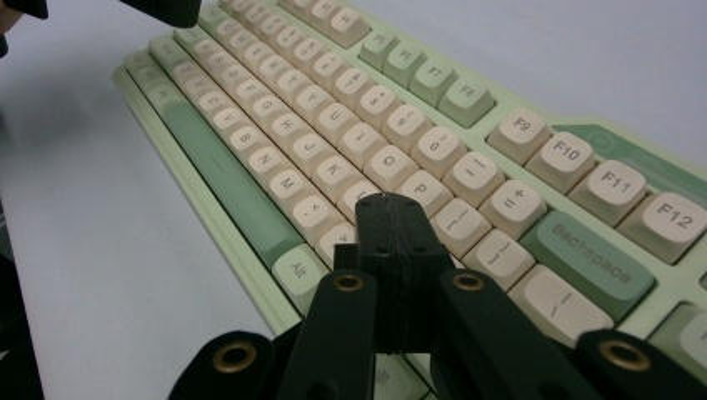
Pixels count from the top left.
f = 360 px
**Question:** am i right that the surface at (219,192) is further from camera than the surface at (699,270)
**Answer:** yep

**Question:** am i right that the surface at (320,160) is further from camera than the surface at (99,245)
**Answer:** nope

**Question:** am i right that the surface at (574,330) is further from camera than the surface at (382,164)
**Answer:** nope

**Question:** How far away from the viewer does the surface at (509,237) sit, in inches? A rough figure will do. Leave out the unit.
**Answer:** 5

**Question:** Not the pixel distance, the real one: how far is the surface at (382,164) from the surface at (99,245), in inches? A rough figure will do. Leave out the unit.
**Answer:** 6

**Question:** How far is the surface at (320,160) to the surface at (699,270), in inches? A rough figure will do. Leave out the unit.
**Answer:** 5

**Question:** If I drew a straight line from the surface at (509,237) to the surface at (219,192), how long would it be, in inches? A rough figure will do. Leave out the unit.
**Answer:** 5

